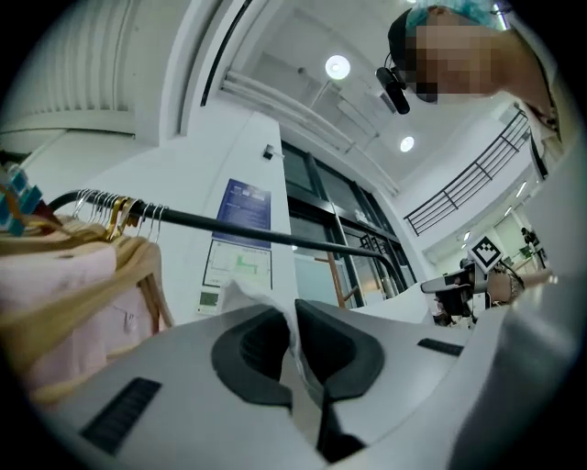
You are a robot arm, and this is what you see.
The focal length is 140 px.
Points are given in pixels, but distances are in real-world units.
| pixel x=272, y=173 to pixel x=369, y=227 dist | 2022 mm |
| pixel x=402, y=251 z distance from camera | 3129 mm |
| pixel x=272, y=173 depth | 1135 mm |
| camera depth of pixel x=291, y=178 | 2234 mm |
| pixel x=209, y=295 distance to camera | 458 mm |
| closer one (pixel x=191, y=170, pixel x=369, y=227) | pixel x=191, y=170 |
